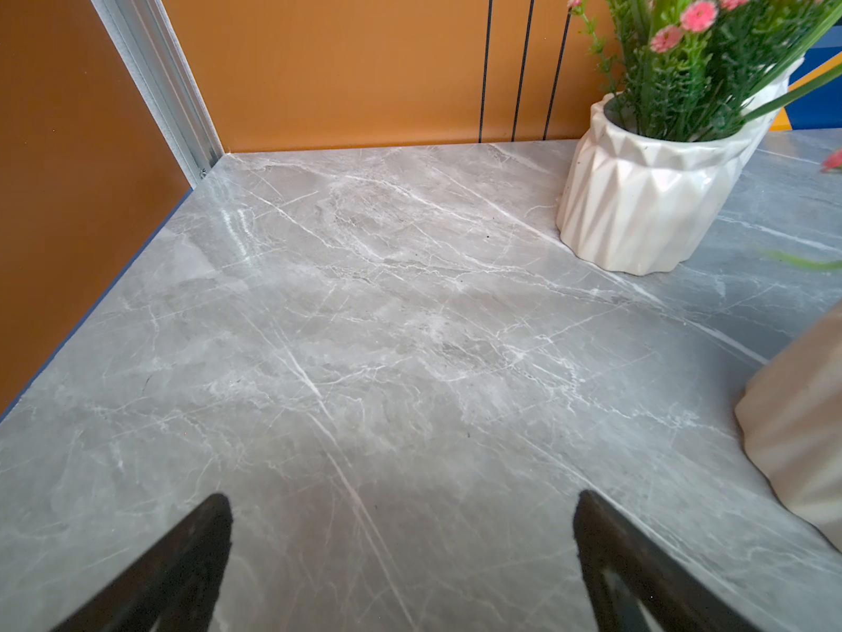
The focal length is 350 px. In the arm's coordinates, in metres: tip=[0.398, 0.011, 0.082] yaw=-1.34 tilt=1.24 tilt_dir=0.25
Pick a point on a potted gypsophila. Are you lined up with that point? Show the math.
Potted gypsophila: pixel (680, 124)
Where the gripper would land if it went straight down: (414, 567)
Error right in the picture ≈ 0.146 m
Error up in the picture ≈ 0.162 m
Picture right, in the arm's axes = (cos(yaw), sin(yaw)) = (cos(-1.34), sin(-1.34)) = (0.229, -0.973)
Picture up, in the arm's axes = (-sin(yaw), cos(yaw)) = (0.973, 0.229)
Move = error right × picture right + error up × picture up = 0.146 × (0.229, -0.973) + 0.162 × (0.973, 0.229) = (0.191, -0.105) m
Goal = tip + move = (0.398, 0.011) + (0.191, -0.105) = (0.589, -0.094) m
Distance to move = √(0.191² + (-0.105)²) = 0.218 m
Lined up (within 0.02 m)? 0.218 ≥ 0.02, so no
